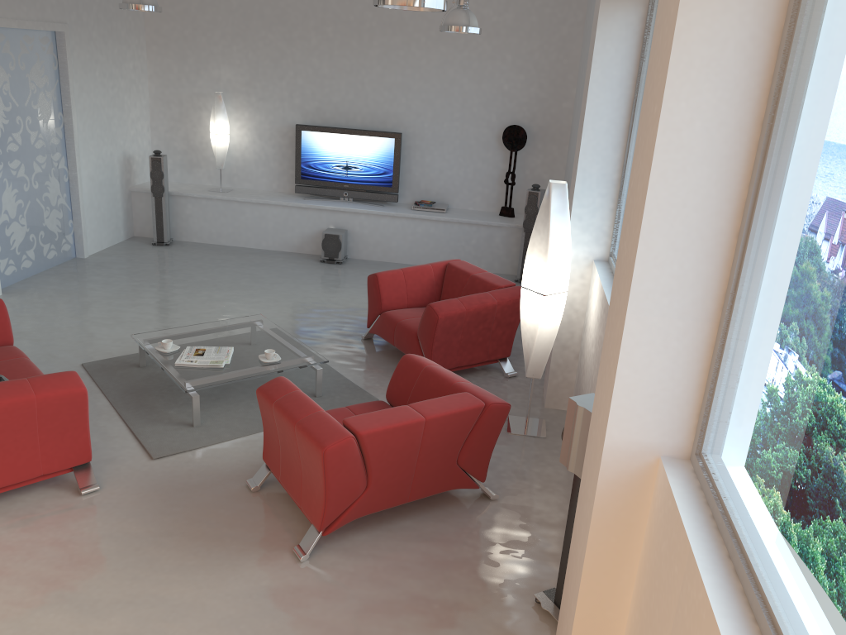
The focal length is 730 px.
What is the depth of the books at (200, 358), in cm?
537.0
